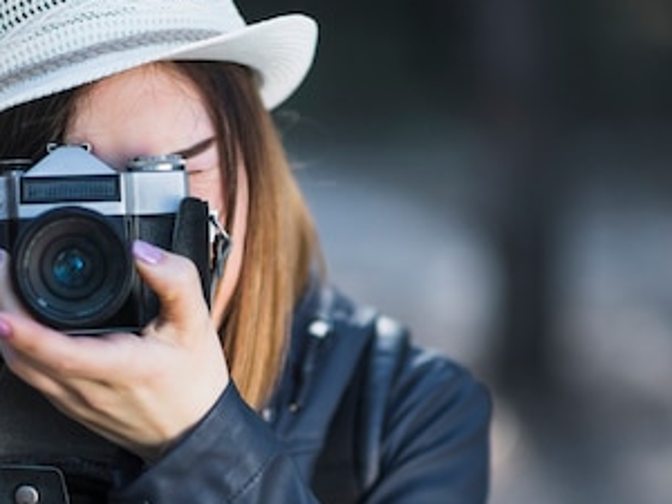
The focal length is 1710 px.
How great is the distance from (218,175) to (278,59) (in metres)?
0.16

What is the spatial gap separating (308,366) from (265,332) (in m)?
0.06

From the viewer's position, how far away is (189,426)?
139cm

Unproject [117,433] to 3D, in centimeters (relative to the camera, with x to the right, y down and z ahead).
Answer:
(-18, 15, 140)

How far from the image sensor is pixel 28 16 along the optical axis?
159 cm

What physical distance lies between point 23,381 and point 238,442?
0.24 meters

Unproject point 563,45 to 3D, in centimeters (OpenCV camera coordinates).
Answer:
(172, -156, 1316)

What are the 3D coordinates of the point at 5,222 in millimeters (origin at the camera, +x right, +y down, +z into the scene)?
(-284, -25, 1467)

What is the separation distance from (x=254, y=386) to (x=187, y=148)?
24 cm

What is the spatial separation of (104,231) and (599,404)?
5.43 metres

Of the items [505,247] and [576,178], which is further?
[576,178]

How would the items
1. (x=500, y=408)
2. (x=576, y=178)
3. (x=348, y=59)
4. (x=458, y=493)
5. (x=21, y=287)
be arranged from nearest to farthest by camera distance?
(x=21, y=287), (x=458, y=493), (x=500, y=408), (x=576, y=178), (x=348, y=59)

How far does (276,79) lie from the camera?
5.78ft

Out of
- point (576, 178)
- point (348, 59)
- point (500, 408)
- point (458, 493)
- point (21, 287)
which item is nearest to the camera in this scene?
point (21, 287)

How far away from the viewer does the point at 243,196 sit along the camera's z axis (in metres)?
1.65

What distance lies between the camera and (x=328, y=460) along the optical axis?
1.63 m

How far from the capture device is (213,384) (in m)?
1.39

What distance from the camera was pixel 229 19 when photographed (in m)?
1.66

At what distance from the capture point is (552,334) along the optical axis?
6806mm

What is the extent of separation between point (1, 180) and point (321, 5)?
43.1 ft

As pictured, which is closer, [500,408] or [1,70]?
[1,70]

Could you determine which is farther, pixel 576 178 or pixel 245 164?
pixel 576 178

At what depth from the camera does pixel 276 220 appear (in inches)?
66.2
